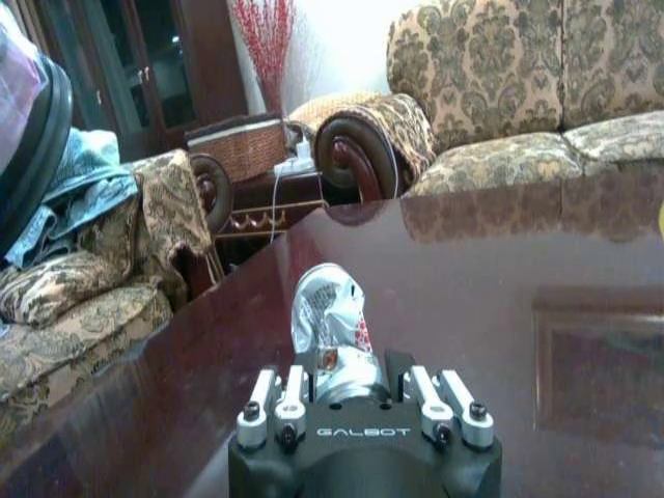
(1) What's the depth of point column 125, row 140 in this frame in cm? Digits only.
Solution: 253.3
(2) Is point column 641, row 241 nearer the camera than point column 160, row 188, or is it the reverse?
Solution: point column 641, row 241
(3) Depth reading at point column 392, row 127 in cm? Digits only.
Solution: 122.6
